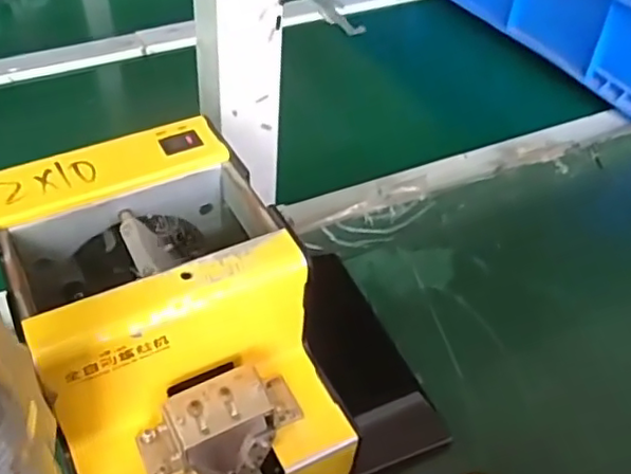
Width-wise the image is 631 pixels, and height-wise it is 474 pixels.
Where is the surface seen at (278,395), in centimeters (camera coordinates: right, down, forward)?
(-1.8, 7.6, 30.7)

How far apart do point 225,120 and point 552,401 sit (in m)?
0.273

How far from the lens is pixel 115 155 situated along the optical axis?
12.65 inches

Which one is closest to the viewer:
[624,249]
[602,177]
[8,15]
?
[624,249]

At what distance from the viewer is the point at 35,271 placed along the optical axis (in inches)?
12.42

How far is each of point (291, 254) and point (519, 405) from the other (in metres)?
0.215

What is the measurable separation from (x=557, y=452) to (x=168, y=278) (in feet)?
0.885

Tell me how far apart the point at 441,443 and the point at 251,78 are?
242 millimetres

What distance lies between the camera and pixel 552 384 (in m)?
0.429

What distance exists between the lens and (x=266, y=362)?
1.032ft

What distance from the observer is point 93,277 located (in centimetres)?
34.7

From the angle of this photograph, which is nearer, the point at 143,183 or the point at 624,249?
the point at 143,183

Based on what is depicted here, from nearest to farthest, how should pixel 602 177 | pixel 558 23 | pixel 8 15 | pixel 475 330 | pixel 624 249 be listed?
pixel 475 330 < pixel 624 249 < pixel 602 177 < pixel 558 23 < pixel 8 15

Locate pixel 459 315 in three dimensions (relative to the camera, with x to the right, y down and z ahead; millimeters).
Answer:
(99, 55, 456)

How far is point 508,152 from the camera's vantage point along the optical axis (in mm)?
568

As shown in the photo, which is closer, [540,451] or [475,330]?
[540,451]

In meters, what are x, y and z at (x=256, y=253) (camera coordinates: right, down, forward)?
(-0.027, 0.007, 0.285)

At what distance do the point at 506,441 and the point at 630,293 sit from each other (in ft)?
0.533

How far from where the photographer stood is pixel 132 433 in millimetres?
286

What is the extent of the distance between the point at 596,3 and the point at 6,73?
594 millimetres

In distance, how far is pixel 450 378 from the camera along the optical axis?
0.422m

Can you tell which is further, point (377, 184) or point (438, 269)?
point (377, 184)

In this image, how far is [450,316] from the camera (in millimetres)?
455
